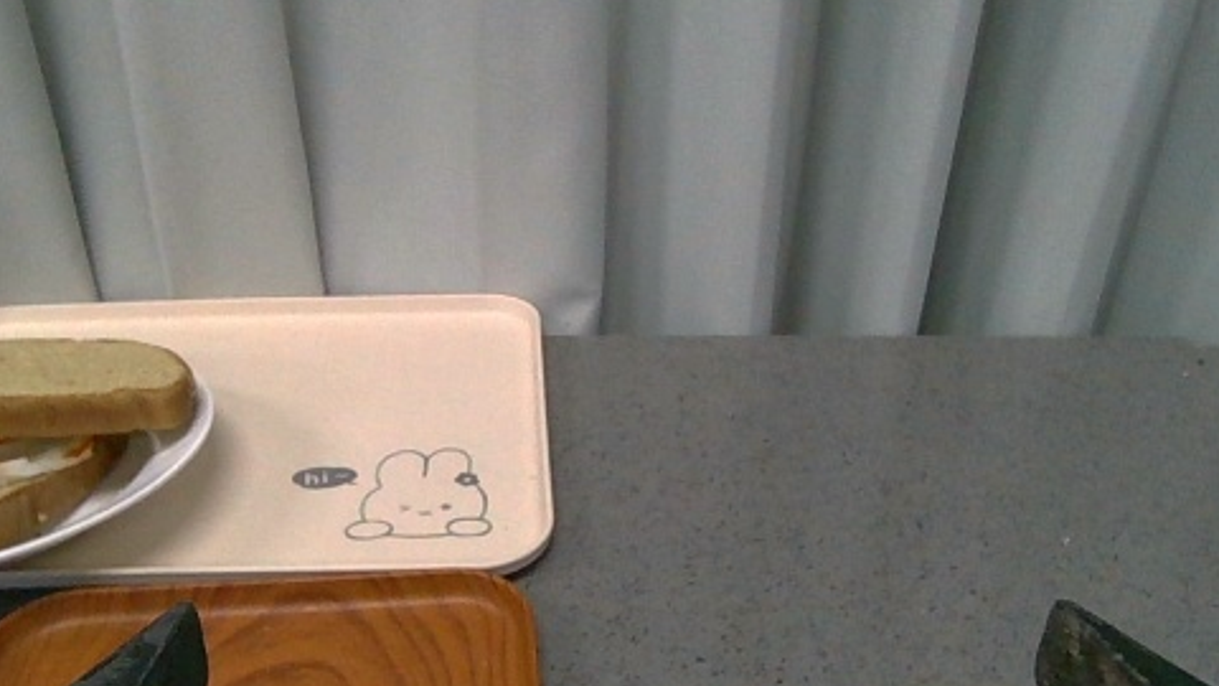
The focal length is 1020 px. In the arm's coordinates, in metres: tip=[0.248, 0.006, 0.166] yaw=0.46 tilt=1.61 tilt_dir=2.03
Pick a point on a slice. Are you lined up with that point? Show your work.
Slice: pixel (6, 387)
Where the gripper would land if it went straight down: below the picture
Error right in the picture ≈ -0.248 m
Error up in the picture ≈ 0.330 m
Picture right, in the arm's axes = (cos(yaw), sin(yaw)) = (cos(0.46), sin(0.46)) = (0.896, 0.444)
Picture up, in the arm's axes = (-sin(yaw), cos(yaw)) = (-0.444, 0.896)
Move = error right × picture right + error up × picture up = -0.248 × (0.896, 0.444) + 0.330 × (-0.444, 0.896) = (-0.369, 0.186) m
New position = tip + move = (0.248, 0.006) + (-0.369, 0.186) = (-0.121, 0.192) m
Distance to move = √((-0.369)² + 0.186²) = 0.413 m
Lined up (within 0.02 m)? 0.413 ≥ 0.02, so no
